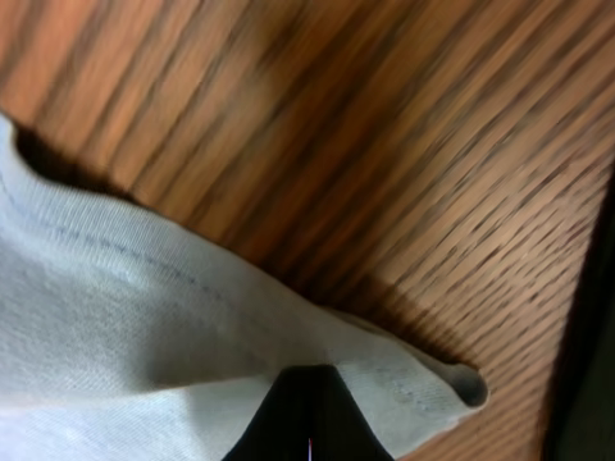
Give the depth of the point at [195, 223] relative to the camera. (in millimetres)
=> 83 mm
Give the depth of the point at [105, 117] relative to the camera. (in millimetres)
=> 74 mm
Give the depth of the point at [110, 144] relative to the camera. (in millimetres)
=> 76 mm
